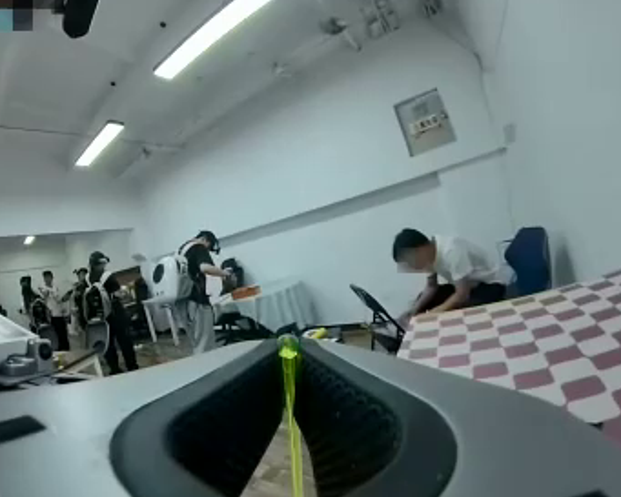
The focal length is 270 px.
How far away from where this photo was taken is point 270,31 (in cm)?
221.9

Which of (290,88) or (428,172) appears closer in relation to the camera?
(428,172)

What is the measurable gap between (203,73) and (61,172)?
3043 millimetres

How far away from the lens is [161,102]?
9.351ft

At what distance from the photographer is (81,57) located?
1.796 meters

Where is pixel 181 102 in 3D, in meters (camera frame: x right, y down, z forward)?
(-1.660, -1.837, 2.981)

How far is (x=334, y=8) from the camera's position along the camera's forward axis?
201.1 cm

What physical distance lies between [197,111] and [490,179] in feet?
11.487

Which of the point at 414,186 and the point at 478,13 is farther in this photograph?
the point at 414,186

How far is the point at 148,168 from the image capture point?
14.031 ft

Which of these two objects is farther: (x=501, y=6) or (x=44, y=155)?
(x=44, y=155)

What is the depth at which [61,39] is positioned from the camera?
1.486 meters

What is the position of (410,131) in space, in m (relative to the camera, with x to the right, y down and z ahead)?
(1.001, -1.116, 2.470)

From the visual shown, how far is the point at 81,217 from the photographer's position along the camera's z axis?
3644mm

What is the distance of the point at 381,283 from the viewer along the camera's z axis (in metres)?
2.990

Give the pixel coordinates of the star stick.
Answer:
[292,454]

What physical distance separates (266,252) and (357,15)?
9.613 feet

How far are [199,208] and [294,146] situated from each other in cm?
180.0
